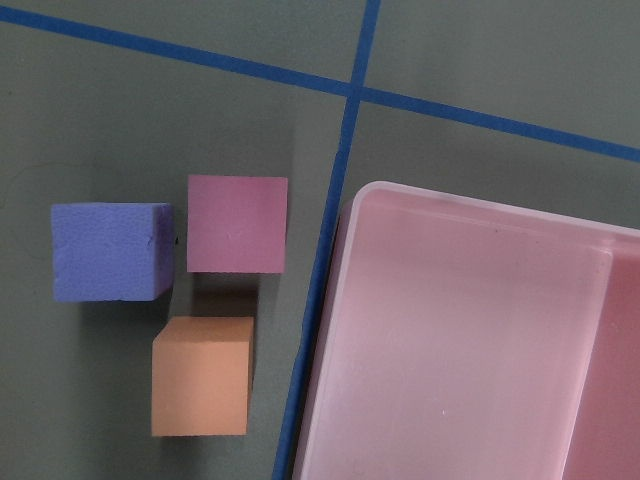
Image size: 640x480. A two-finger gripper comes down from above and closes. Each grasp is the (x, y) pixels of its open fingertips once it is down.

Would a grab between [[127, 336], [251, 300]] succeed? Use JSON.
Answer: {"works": false, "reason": "slips"}

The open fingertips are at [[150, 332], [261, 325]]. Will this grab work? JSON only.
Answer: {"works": true}

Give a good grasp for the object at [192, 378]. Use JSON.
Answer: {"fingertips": [[146, 371], [266, 371]]}

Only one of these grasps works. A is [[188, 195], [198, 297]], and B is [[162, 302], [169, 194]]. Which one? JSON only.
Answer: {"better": "B", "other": "slips"}

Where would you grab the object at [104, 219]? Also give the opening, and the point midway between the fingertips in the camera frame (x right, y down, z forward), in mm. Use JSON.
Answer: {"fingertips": [[113, 190], [119, 302]], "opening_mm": 74, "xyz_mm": [-134, 6, 303]}

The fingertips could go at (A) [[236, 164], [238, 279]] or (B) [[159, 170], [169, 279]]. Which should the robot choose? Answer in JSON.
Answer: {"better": "A", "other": "misses"}

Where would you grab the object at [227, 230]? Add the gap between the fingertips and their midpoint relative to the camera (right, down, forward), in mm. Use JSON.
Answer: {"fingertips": [[180, 222], [300, 223]], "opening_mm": 80, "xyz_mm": [-54, -11, 313]}

